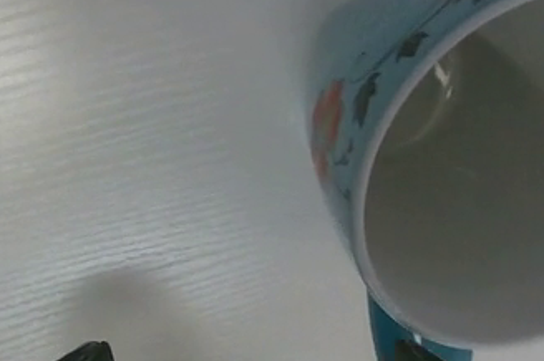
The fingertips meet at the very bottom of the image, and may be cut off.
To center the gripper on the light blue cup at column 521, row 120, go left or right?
Horizontally, the light blue cup at column 521, row 120 is offset from the gripper to the right.
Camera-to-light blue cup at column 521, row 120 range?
Looking through the camera, the light blue cup at column 521, row 120 is about 19.2 cm away.
